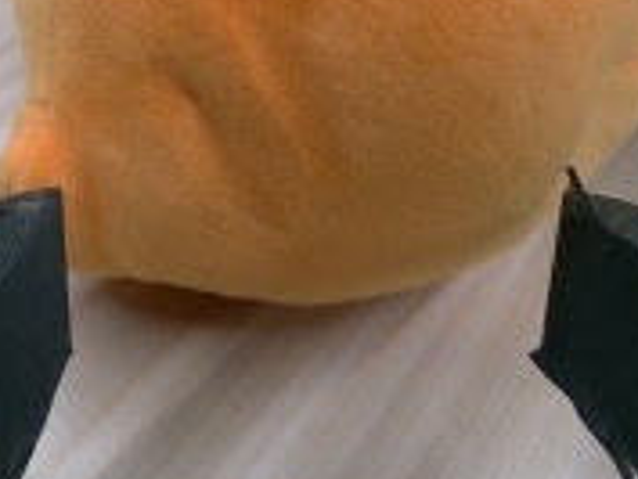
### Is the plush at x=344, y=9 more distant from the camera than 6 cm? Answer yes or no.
Yes.

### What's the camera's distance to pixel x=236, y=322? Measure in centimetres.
13.9

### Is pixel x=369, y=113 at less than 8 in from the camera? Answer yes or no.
Yes.

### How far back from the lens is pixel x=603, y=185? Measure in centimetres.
18.2

